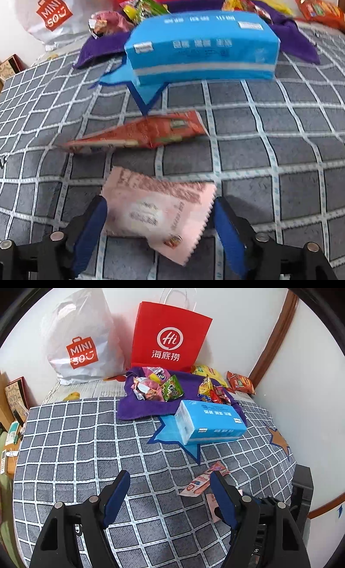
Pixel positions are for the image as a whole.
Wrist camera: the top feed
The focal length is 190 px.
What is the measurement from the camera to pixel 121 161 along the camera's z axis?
146 millimetres

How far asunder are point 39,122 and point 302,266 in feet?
0.97

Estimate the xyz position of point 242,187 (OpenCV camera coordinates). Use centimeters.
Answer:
(4.8, 3.1, 11.9)

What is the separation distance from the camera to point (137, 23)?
0.881ft

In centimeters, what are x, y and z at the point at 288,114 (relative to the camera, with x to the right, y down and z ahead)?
(11.1, -2.5, 15.5)

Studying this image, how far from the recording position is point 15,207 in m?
0.14

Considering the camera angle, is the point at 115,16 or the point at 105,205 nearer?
the point at 105,205

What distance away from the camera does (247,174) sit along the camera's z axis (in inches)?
4.81

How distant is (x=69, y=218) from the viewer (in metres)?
0.12

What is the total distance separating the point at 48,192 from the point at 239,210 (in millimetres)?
158

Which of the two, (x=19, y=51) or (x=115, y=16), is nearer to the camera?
(x=115, y=16)

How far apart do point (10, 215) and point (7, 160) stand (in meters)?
0.08

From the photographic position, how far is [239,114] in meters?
0.16

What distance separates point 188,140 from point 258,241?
98mm

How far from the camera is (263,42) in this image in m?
0.15

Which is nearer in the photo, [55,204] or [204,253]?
[204,253]

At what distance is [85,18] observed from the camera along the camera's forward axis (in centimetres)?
36.1
